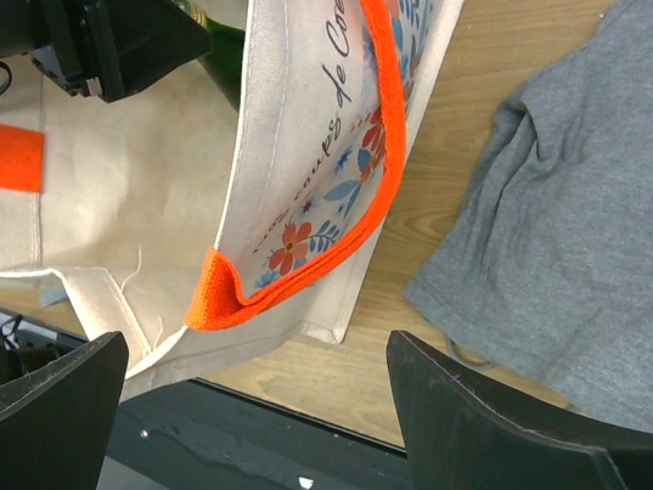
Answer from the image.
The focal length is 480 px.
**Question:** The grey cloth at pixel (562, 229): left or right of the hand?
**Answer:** Right, that's it.

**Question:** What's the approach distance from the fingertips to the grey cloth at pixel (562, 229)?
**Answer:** 14.2 cm.

